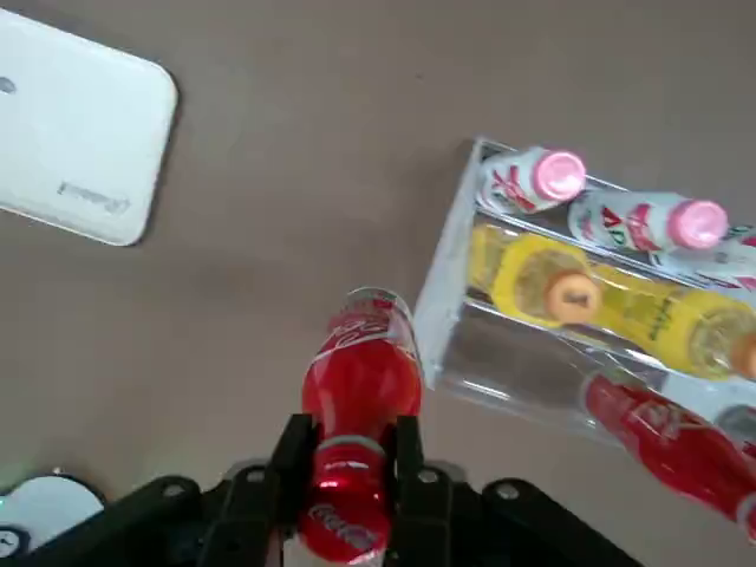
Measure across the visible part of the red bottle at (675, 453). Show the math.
Actual span ~ 4.8 cm
Edges: (658, 479), (701, 418)
Span in the image = sqrt((701 - 658)**2 + (479 - 418)**2) = 75 px
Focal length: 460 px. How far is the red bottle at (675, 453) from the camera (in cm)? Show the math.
Distance from the camera = focal length * actual span / span in the image = 460 * 4.8 / 75 = 29.4 cm
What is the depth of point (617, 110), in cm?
53.4
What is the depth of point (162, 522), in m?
0.095
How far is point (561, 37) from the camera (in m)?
0.521
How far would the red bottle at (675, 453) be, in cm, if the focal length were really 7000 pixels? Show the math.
Distance from the camera = focal length * actual span / span in the image = 7000 * 4.8 / 75 = 448.0 cm
